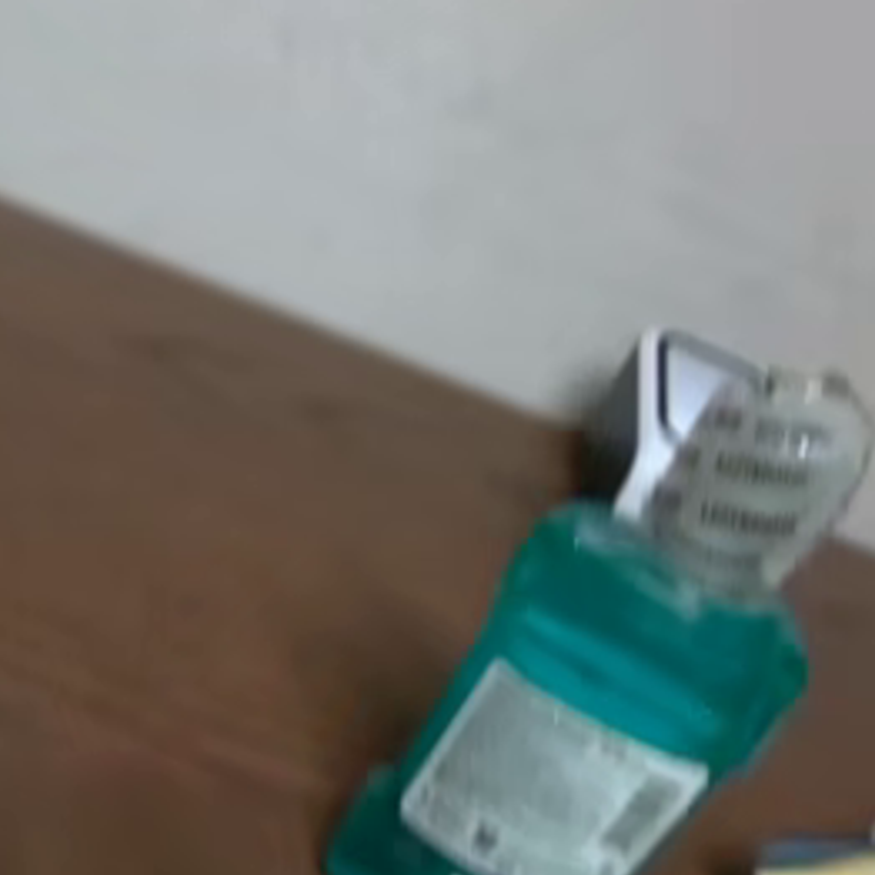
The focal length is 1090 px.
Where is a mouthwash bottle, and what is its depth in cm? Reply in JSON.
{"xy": [629, 679], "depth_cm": 24.6}
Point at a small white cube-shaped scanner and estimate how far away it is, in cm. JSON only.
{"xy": [682, 369], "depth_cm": 55.5}
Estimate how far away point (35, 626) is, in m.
0.34
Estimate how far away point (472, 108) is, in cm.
55.7
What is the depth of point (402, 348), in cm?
62.6
